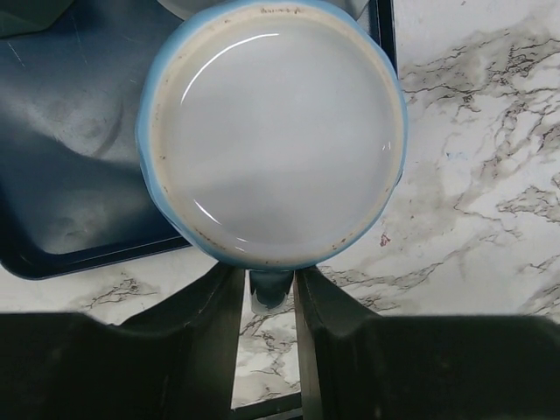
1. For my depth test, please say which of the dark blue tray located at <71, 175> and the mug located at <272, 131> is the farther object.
The dark blue tray
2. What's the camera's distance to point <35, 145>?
Around 16.5cm
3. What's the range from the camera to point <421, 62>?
Around 18.5cm
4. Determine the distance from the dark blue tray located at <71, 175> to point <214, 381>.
Around 13.8cm
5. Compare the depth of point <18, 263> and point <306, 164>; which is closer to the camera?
Point <306, 164>
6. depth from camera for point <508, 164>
Around 21.6cm
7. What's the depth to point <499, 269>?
Around 24.3cm
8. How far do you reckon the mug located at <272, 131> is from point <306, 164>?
Around 1.3cm
